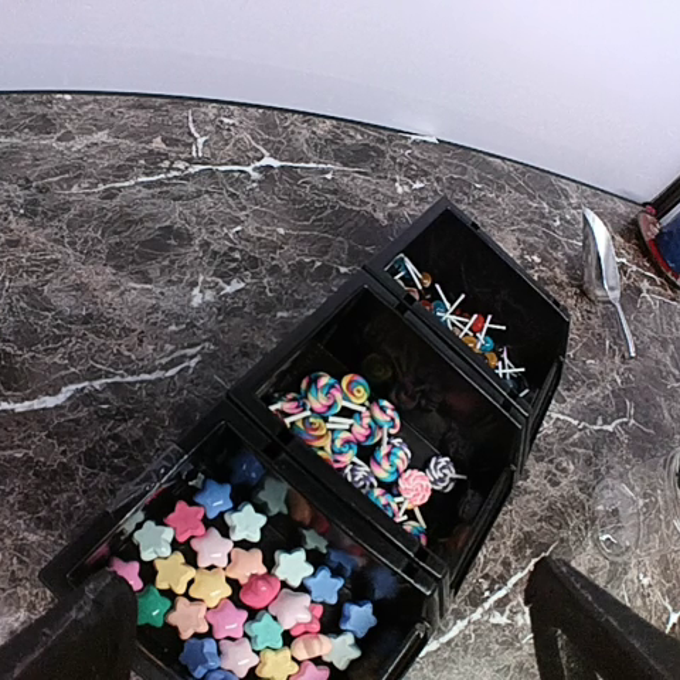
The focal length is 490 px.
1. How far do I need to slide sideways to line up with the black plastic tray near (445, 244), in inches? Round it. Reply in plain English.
The left/right displacement of the black plastic tray near (445, 244) relative to the tool tip is 4in to the right.
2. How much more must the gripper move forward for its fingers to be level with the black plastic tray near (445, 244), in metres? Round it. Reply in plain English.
For the fingertips to be even with the black plastic tray near (445, 244), the arm must advance 0.31m.
